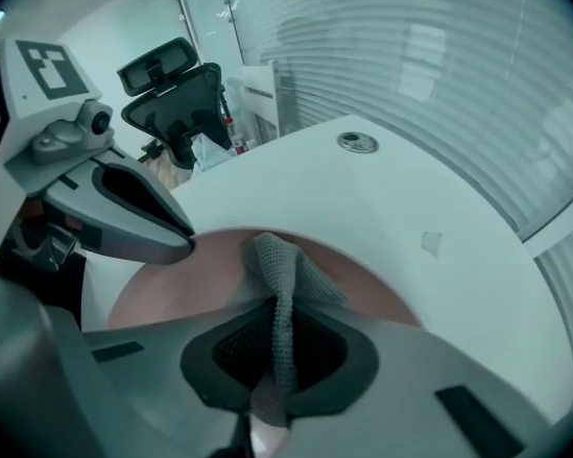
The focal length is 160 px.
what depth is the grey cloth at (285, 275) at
approximately 10.4 cm
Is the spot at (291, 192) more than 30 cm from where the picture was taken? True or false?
false
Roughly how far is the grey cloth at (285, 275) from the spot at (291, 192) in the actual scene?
approximately 10.4 cm
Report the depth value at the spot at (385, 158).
approximately 18.9 cm
